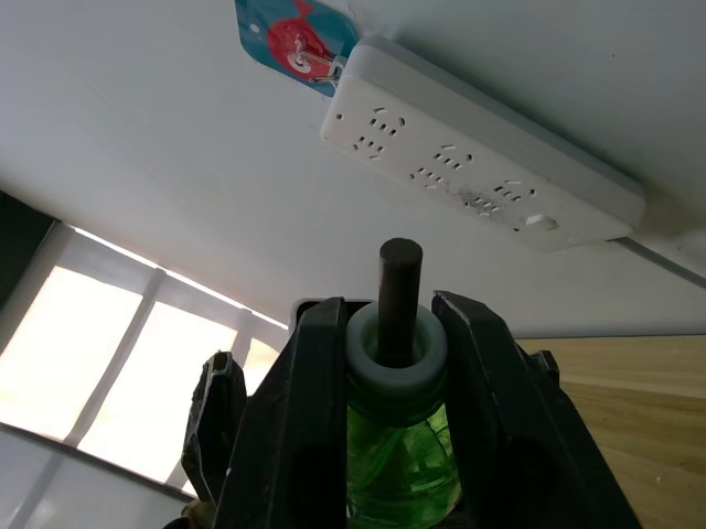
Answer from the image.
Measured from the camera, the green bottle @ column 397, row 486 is 9.1 cm away.
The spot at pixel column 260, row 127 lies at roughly 37.5 cm from the camera.
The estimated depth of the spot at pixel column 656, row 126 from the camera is 20.9 cm.
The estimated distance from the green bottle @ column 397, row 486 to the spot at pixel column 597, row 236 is 22.5 cm.
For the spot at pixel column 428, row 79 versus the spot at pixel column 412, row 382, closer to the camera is the spot at pixel column 412, row 382.
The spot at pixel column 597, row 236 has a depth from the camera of 25.8 cm.
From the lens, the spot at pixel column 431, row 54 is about 22.4 cm away.
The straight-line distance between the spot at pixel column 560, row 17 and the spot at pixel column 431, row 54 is 6.5 cm.
